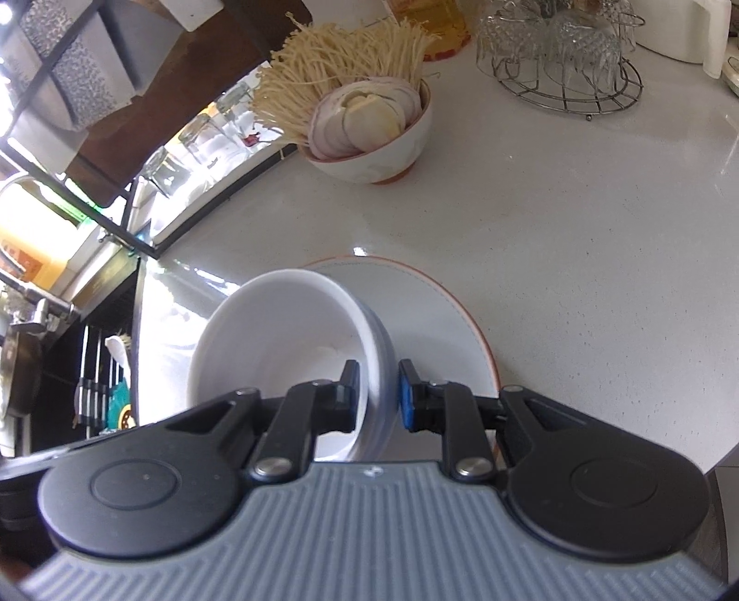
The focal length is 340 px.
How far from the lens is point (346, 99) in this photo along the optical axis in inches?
8.39

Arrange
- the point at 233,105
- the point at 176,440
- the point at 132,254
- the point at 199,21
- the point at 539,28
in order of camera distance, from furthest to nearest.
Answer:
the point at 132,254 → the point at 233,105 → the point at 199,21 → the point at 539,28 → the point at 176,440

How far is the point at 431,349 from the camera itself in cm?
17.9

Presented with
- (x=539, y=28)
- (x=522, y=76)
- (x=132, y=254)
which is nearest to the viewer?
(x=539, y=28)

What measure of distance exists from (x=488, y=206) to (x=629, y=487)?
0.771 feet

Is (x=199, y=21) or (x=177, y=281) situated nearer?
(x=199, y=21)

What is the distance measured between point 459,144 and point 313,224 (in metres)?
0.156

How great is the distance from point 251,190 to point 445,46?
0.306 m

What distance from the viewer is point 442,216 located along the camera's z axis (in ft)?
0.865

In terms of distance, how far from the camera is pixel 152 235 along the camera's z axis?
40.8cm

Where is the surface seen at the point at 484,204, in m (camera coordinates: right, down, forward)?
(0.085, -0.063, 0.252)

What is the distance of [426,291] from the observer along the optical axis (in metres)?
0.182

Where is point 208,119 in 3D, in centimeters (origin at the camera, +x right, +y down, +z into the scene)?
(-21.0, -20.8, 35.6)

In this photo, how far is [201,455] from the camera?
5.5 centimetres

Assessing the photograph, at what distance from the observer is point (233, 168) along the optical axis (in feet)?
1.305

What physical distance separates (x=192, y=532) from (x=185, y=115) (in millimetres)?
461

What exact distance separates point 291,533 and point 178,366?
337 mm

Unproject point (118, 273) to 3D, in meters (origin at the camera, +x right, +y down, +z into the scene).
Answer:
(-0.442, -0.021, 0.466)

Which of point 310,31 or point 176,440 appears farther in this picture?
point 310,31

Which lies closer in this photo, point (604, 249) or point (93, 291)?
point (604, 249)

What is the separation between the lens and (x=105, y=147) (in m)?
0.322

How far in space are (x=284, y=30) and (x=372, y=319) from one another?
372 mm

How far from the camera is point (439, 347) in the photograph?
0.576 feet
